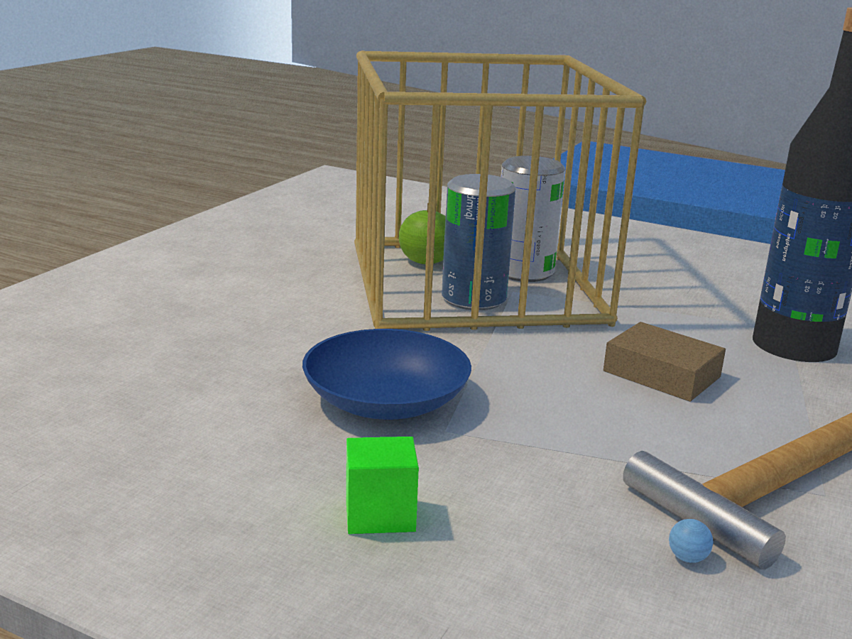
(1) In this image, is the block seen at (381, 485) narrower than 60 millimeters?
Solution: yes
(2) Using depth, how far is the box seen at (664, 361) from the hammer seen at (739, 489)?
Solution: 177 millimeters or so.
(3) What's the depth of the hammer seen at (739, 489) in this frame?
Solution: 630 millimeters or so.
(4) If I drew a straight line from the block seen at (381, 485) to the can seen at (542, 216), how long would it be?
Solution: The distance is about 472 millimeters.
(5) From the camera's point of view, is the block seen at (381, 485) or the can seen at (542, 216) farther away?
Solution: My answer is the can.
(6) What's the camera's distance to the box seen at (664, 361)?
Solution: 789 millimeters or so.
(7) What does the box seen at (664, 361) measure lengthwise?
Solution: Best guess, 99 millimeters.
